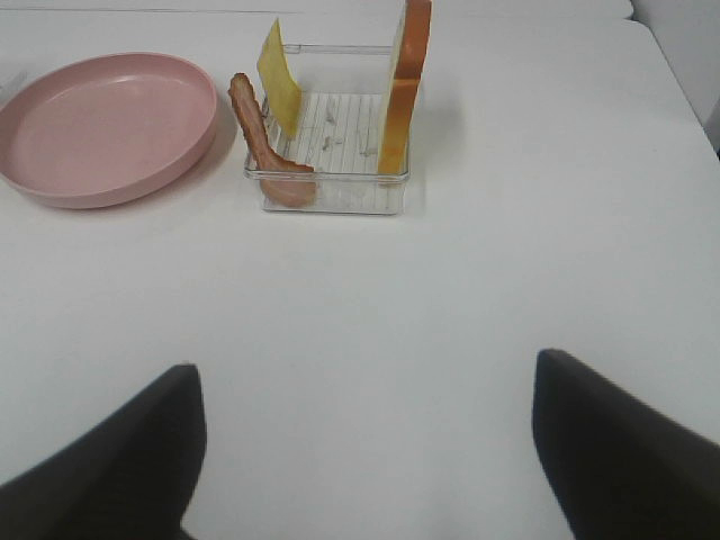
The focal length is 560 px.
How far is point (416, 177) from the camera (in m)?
0.505
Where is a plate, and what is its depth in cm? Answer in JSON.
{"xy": [108, 128], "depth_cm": 54.8}
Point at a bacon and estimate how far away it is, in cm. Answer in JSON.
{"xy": [294, 194], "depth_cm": 46.5}
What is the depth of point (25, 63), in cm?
63.4
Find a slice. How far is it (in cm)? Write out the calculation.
Pixel: (413, 30)
Edges: (389, 83), (417, 89)
Apparent span = √((417 - 389)² + (89 - 83)²) = 29 px
Actual span ≈ 2.1 cm
Distance from the camera = focal length × actual span / apparent span = 560 × 2.1 / 29 = 40.6 cm
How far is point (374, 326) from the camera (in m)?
0.406
